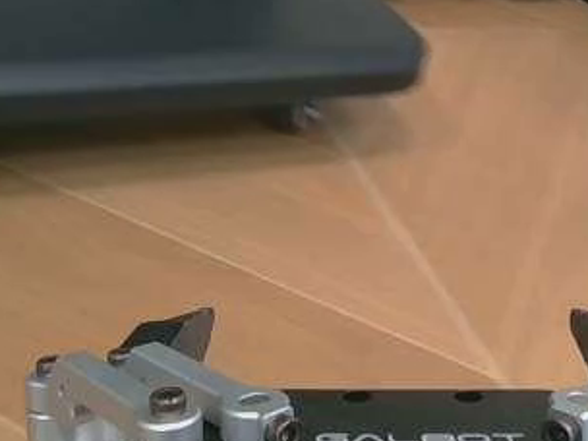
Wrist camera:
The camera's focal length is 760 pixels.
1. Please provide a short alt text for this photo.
A robotic gripper faces a brown surface crossed by pale lines, with a dark, flat object with a rounded corner above it.
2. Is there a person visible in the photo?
No, there is not.
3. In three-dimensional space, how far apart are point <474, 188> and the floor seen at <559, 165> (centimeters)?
9 centimetres or so.
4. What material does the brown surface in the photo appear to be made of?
Wood or a wood-effect material
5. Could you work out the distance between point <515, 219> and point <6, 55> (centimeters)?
My estimate is 34 centimetres.
